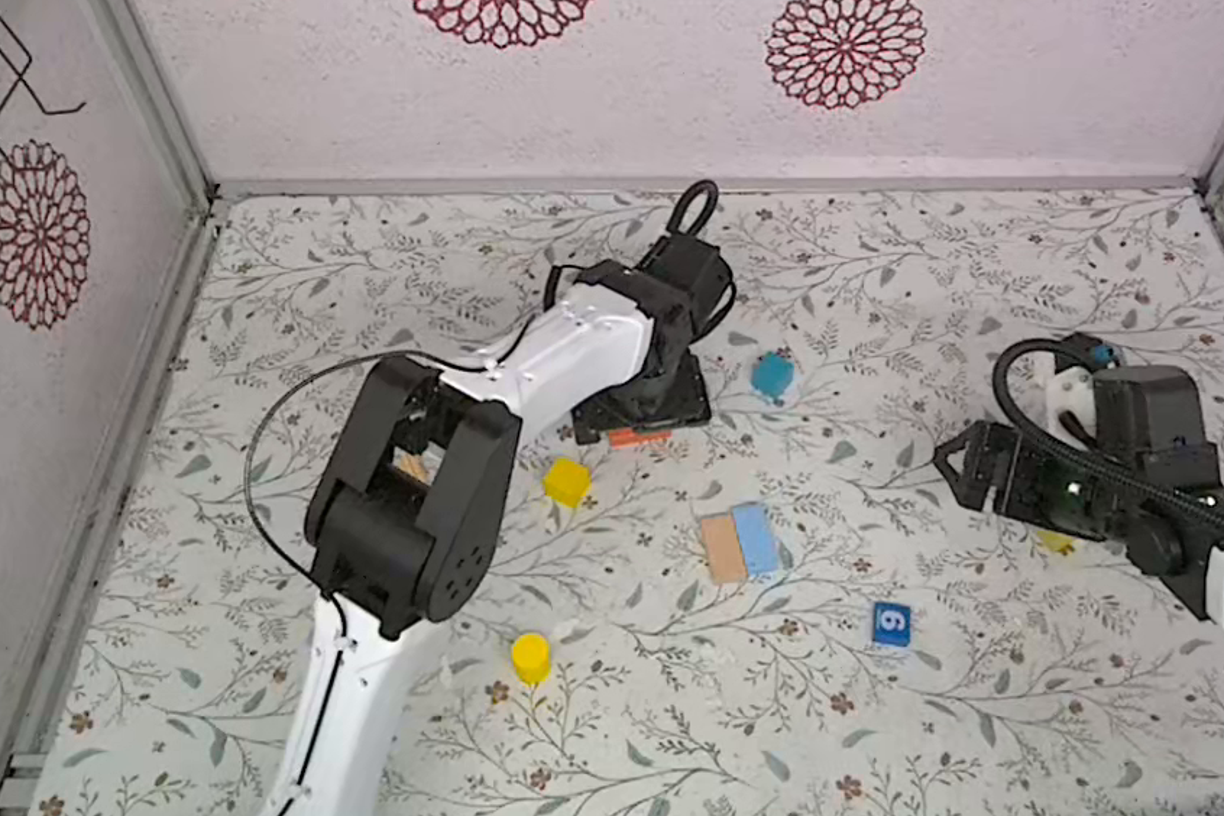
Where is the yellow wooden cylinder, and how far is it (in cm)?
(530, 657), 86.8 cm
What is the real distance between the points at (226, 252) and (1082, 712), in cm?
95.9
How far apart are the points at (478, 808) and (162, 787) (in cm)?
24.3
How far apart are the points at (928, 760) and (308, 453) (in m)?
0.609
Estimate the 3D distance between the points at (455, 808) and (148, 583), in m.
0.339
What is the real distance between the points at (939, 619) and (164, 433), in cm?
73.8
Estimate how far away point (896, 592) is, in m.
0.932
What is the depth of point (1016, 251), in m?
1.187
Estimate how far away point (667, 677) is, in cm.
88.3
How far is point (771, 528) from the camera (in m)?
0.970
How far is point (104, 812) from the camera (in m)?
0.817
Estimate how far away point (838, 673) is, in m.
0.885
